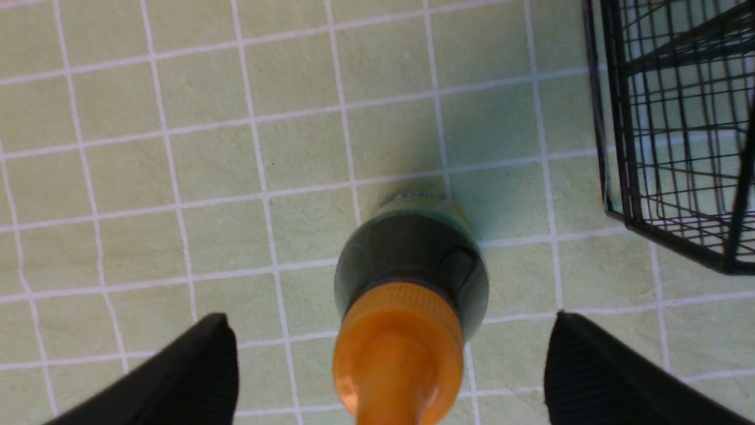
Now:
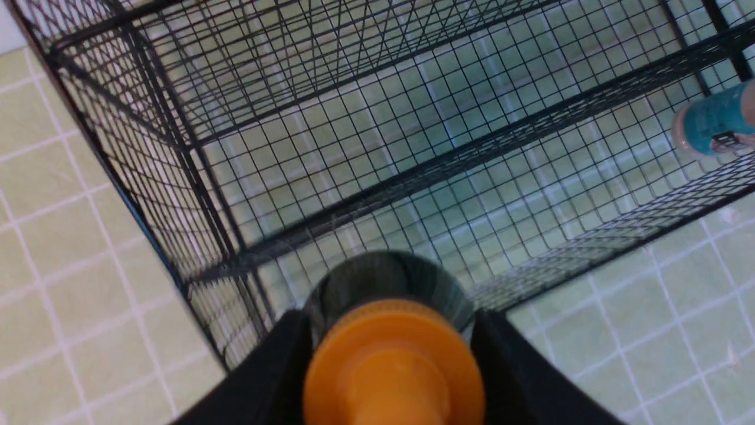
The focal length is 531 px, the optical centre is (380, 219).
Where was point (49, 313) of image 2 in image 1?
[332, 63]
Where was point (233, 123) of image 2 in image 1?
out of view
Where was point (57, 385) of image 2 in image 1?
[321, 156]
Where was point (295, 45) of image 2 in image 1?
out of view
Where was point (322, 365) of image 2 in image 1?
moved
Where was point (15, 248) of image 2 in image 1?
out of view
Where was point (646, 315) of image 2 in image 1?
out of view
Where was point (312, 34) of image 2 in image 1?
out of view
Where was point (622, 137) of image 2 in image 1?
out of view
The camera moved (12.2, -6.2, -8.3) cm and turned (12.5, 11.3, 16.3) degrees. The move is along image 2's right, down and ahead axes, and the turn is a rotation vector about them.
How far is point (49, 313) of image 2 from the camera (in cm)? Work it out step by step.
Same point in image 1: (332, 63)
Lens distortion: small
Corrected for the turn = (332, 63) rotated by (-12.5, -11.3, -16.3) degrees = (201, 212)
Disparity in x = 201 − 49 = 152 px
Pixels from centre = 201 − 380 = -179 px
Depth = (focal length × move right − pixels from centre × move ahead) ÷ disparity = (531 × 12.2 − (-179) × (-8.3)) ÷ 152 = (6478.2 − 1485.7) ÷ 152 = 4992.5 ÷ 152 = 32.8 cm
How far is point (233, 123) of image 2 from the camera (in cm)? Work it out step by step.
Same point in image 1: out of view, so can't triangulate
Estimated depth ≈ 35.1 cm
